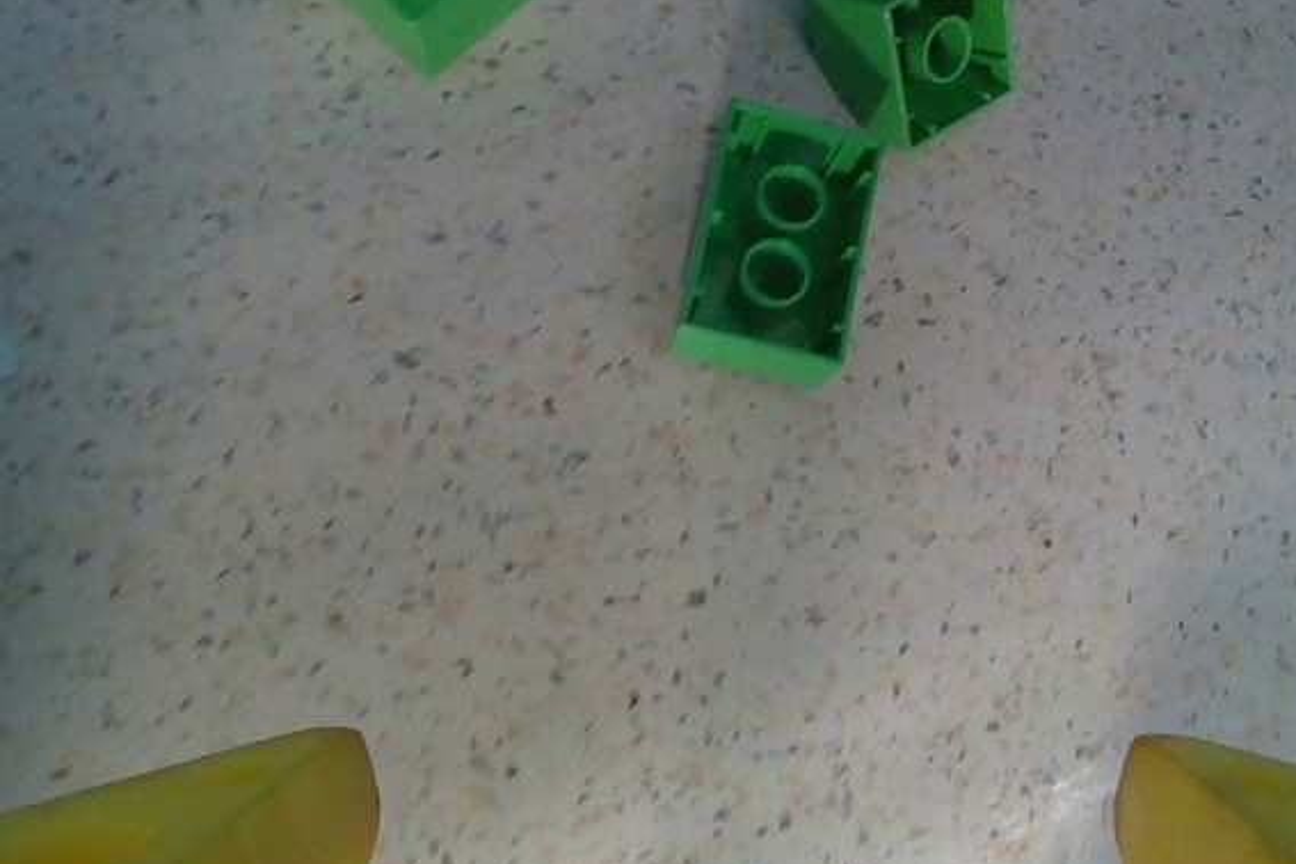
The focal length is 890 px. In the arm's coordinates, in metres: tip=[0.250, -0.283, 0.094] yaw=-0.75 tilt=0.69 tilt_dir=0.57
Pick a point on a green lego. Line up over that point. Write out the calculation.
Green lego: at (789, 193)
Going straight down, the gripper lands at: (660, 712)
Offset right in the picture ≈ 0.022 m
Offset up in the picture ≈ 0.101 m
Picture right, in the arm's axes = (cos(yaw), sin(yaw)) = (cos(-0.75), sin(-0.75)) = (0.732, -0.682)
Picture up, in the arm's axes = (-sin(yaw), cos(yaw)) = (0.682, 0.732)
Move = offset right · picture right + offset up · picture up = 0.022 · (0.732, -0.682) + 0.101 · (0.682, 0.732) = (0.085, 0.059) m
New position = tip + move = (0.250, -0.283) + (0.085, 0.059) = (0.335, -0.224) m
Length of the move = √(0.085² + 0.059²) = 0.103 m
Lined up to begin with (within 0.02 m)? 0.103 ≥ 0.02, so no
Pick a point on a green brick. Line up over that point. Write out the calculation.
Green brick: at (910, 21)
Going straight down, the gripper lands at: (660, 712)
Offset right in the picture ≈ 0.047 m
Offset up in the picture ≈ 0.141 m
Picture right, in the arm's axes = (cos(yaw), sin(yaw)) = (cos(-0.75), sin(-0.75)) = (0.732, -0.682)
Picture up, in the arm's axes = (-sin(yaw), cos(yaw)) = (0.682, 0.732)
Move = offset right · picture right + offset up · picture up = 0.047 · (0.732, -0.682) + 0.141 · (0.682, 0.732) = (0.131, 0.071) m
New position = tip + move = (0.250, -0.283) + (0.131, 0.071) = (0.381, -0.212) m
Length of the move = √(0.131² + 0.071²) = 0.149 m
Lined up to begin with (within 0.02 m)? 0.149 ≥ 0.02, so no
